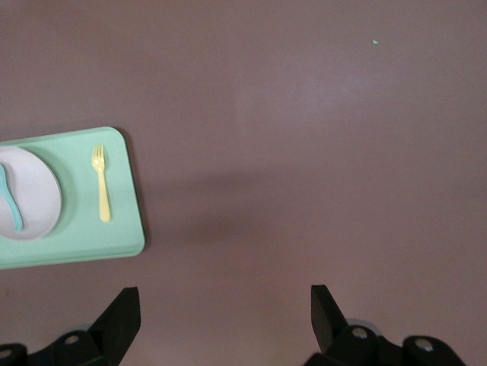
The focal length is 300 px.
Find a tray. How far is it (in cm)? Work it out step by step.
Position in the image: (80, 238)
Opposite edges: (60, 133), (73, 261)
Apparent span = √((73 - 60)² + (261 - 133)²) = 129 px
Actual span ≈ 27.1 cm
Distance = focal length × actual span / apparent span = 300 × 27.1 / 129 = 63.0 cm
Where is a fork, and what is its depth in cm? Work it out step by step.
Position in the image: (99, 155)
Opposite edges: (96, 145), (104, 221)
Apparent span = √((104 - 96)² + (221 - 145)²) = 76 px
Actual span ≈ 15.6 cm
Distance = focal length × actual span / apparent span = 300 × 15.6 / 76 = 61.6 cm
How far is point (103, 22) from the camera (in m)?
0.537
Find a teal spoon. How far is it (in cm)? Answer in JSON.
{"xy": [4, 187], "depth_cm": 59.3}
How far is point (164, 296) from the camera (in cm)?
63.3
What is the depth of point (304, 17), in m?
0.505
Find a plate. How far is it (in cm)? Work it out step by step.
Position in the image: (33, 183)
Opposite edges: (30, 152), (30, 239)
Apparent span = 239 - 152 = 87 px
Actual span ≈ 18.5 cm
Distance = focal length × actual span / apparent span = 300 × 18.5 / 87 = 63.8 cm
